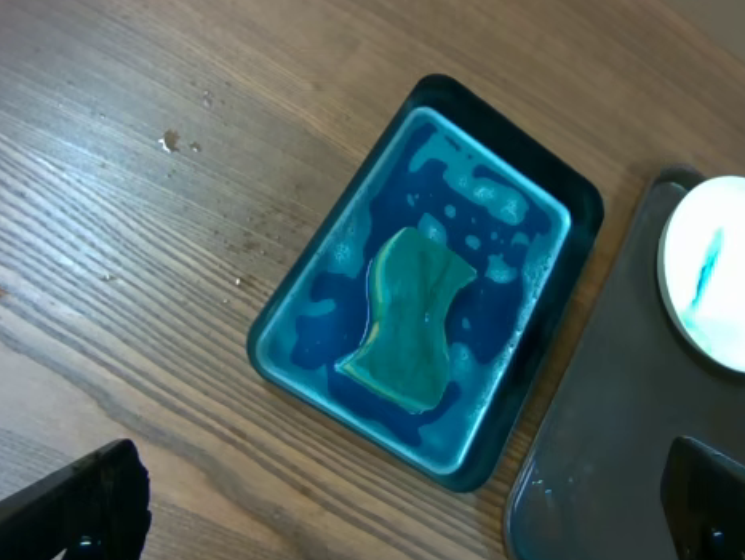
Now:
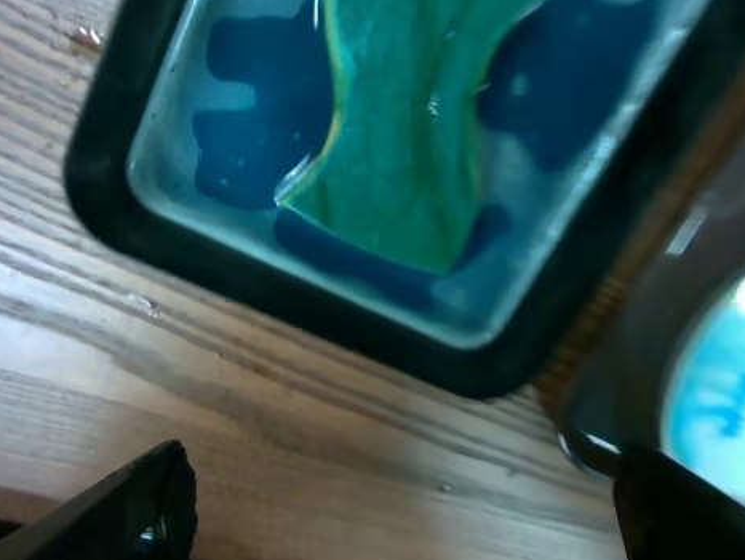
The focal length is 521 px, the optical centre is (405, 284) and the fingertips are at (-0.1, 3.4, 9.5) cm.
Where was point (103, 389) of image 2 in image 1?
[190, 503]
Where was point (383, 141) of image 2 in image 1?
[405, 334]
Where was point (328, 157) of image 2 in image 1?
[374, 341]
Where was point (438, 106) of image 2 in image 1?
[429, 321]
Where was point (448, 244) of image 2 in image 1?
[436, 395]
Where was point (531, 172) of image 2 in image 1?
[473, 364]
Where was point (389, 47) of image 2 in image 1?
[408, 291]
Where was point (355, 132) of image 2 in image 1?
[389, 329]
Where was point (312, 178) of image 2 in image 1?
[366, 351]
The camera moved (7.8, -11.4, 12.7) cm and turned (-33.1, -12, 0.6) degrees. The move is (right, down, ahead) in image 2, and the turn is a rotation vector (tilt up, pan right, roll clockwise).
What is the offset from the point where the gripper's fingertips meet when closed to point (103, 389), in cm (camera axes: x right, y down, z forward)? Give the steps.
Same point in image 1: (190, 503)
Lens distortion: small
With the camera's turn undone = (190, 503) rotated by (33.1, 12, -0.6) degrees = (321, 187)
Shift in x = 321 − 103 = 218 px
Pixels from centre = 321 − 405 = -84 px
Depth = (focal length × move right − pixels from centre × move ahead) / shift = (521 × 7.8 − (-84) × 12.7) / 218 = (4063.8 − (-1066.8)) / 218 = 5130.6 / 218 = 23.5 cm
Right of the camera ≈ -13.8 cm
Down from the camera ≈ 4.8 cm
Offset = (right, down, depth) − fingertips = (-13.8, 4.8, 23.5) − (-0.1, 3.4, 9.5) = (-13.7, 1.4, 14.0) cm
Would closing now pinch that exact spot? no
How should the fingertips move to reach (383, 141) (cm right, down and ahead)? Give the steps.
Same point in image 1: (405, 334)
Lens distortion: small
With the camera's turn undone = (405, 334) rotated by (33.1, 12, -0.6) degrees = (525, 7)
Shift in x = 525 − 383 = 142 px
Pixels from centre = 525 − 405 = 120 px
Depth = (focal length × move right − pixels from centre × move ahead) / shift = (521 × 7.8 − 120 × 12.7) / 142 = (4063.8 − 1524) / 142 = 2539.8 / 142 = 17.9 cm
Right of the camera = (x − centre x) × depth / focal length = (383 − 405) × 17.9 / 521 = -0.8 cm
Down from the camera = (y − centre y) × depth / focal length = (141 − 284) × 17.9 / 521 = -4.9 cm
Offset = (right, down, depth) − fingertips = (-0.8, -4.9, 17.9) − (-0.1, 3.4, 9.5) = (-0.7, -8.3, 8.4) cm
Would closing now pinch that exact spot? no
